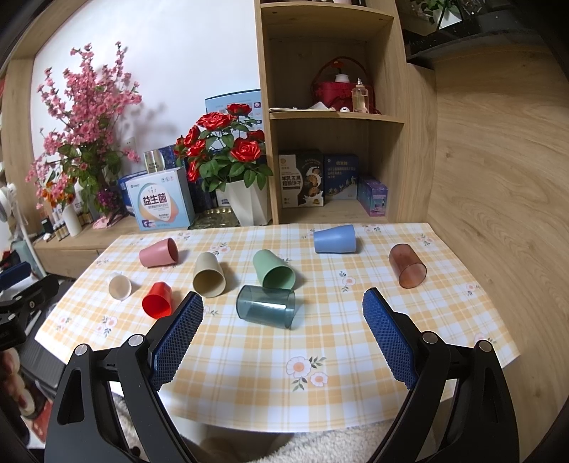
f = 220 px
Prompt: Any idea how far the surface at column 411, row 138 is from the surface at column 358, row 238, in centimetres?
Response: 36.2 cm.

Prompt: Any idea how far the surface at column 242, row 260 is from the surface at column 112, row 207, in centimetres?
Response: 97.3 cm.

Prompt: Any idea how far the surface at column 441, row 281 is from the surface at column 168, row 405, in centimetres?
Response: 60.8 cm.

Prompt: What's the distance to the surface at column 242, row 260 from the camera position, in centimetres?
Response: 56.7 cm.

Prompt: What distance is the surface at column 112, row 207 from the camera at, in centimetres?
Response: 97.3 cm.

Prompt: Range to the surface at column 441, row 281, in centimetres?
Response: 41.7 cm.

